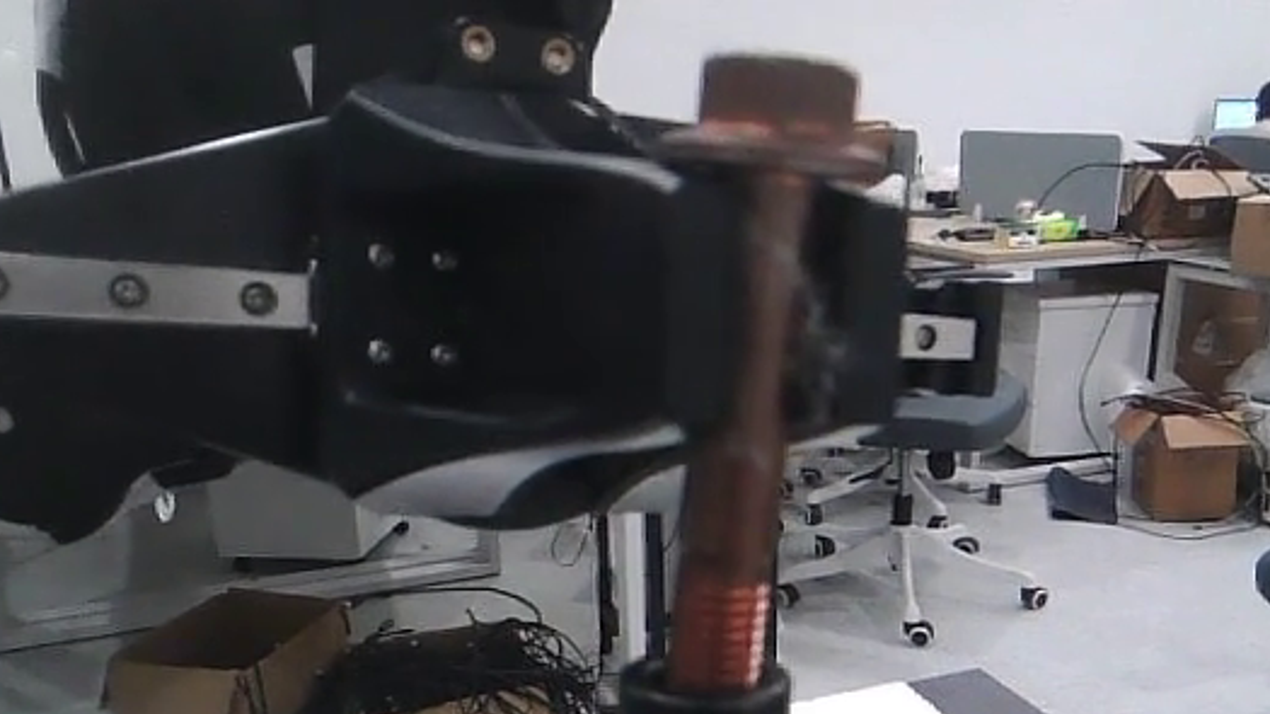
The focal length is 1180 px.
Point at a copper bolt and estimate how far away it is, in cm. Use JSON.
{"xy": [777, 114], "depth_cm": 9.9}
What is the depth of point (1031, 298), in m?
3.542
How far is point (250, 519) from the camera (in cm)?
297.9
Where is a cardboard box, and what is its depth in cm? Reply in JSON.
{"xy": [1186, 465], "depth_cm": 322.2}
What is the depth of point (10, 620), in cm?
272.9
